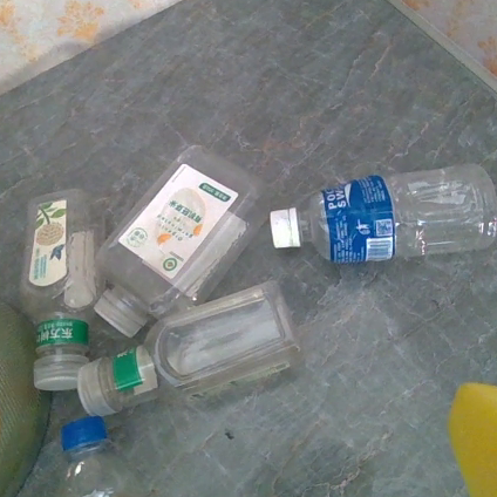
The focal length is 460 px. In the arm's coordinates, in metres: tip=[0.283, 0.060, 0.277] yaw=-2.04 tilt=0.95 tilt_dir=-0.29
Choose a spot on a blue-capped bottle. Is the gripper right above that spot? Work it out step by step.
Blue-capped bottle: at (88, 458)
Spot straight below the gripper: (309, 447)
Gap right in the image ≈ -0.150 m
Gap up in the image ≈ -0.008 m
Image right, in the arm's axes = (cos(yaw), sin(yaw)) = (cos(-2.04), sin(-2.04)) = (-0.452, -0.892)
Image up, in the arm's axes = (-sin(yaw), cos(yaw)) = (0.892, -0.452)
Move = gap right × image right + gap up × image up = -0.150 × (-0.452, -0.892) + (-0.008) × (0.892, -0.452) = (0.061, 0.137) m
Goal = tip + move = (0.283, 0.060) + (0.061, 0.137) = (0.344, 0.197) m
Length of the move = √(0.061² + 0.137²) = 0.150 m
Lined up (within 0.02 m)? 0.150 ≥ 0.02, so no
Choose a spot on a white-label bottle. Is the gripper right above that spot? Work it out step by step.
White-label bottle: at (176, 230)
Spot straight below the gripper: (309, 447)
Gap right in the image ≈ -0.087 m
Gap up in the image ≈ 0.156 m
Image right, in the arm's axes = (cos(yaw), sin(yaw)) = (cos(-2.04), sin(-2.04)) = (-0.452, -0.892)
Image up, in the arm's axes = (-sin(yaw), cos(yaw)) = (0.892, -0.452)
Move = gap right × image right + gap up × image up = -0.087 × (-0.452, -0.892) + 0.156 × (0.892, -0.452) = (0.178, 0.007) m
Goal = tip + move = (0.283, 0.060) + (0.178, 0.007) = (0.461, 0.067) m
Length of the move = √(0.178² + 0.007²) = 0.178 m
Lined up (within 0.02 m)? 0.178 ≥ 0.02, so no
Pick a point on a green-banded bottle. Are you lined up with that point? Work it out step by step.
Green-banded bottle: at (59, 265)
Spot straight below the gripper: (309, 447)
Gap right in the image ≈ -0.182 m
Gap up in the image ≈ 0.131 m
Image right, in the arm's axes = (cos(yaw), sin(yaw)) = (cos(-2.04), sin(-2.04)) = (-0.452, -0.892)
Image up, in the arm's axes = (-sin(yaw), cos(yaw)) = (0.892, -0.452)
Move = gap right × image right + gap up × image up = -0.182 × (-0.452, -0.892) + 0.131 × (0.892, -0.452) = (0.199, 0.103) m
Goal = tip + move = (0.283, 0.060) + (0.199, 0.103) = (0.482, 0.163) m
Length of the move = √(0.199² + 0.103²) = 0.224 m
Lined up (within 0.02 m)? 0.224 ≥ 0.02, so no
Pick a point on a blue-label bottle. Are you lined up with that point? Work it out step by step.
Blue-label bottle: at (393, 218)
Spot straight below the gripper: (309, 447)
Gap right in the image ≈ 0.075 m
Gap up in the image ≈ 0.147 m
Image right, in the arm's axes = (cos(yaw), sin(yaw)) = (cos(-2.04), sin(-2.04)) = (-0.452, -0.892)
Image up, in the arm's axes = (-sin(yaw), cos(yaw)) = (0.892, -0.452)
Move = gap right × image right + gap up × image up = 0.075 × (-0.452, -0.892) + 0.147 × (0.892, -0.452) = (0.097, -0.133) m
Goal = tip + move = (0.283, 0.060) + (0.097, -0.133) = (0.380, -0.073) m
Length of the move = √(0.097² + (-0.133)²) = 0.165 m
Lined up (within 0.02 m)? 0.165 ≥ 0.02, so no
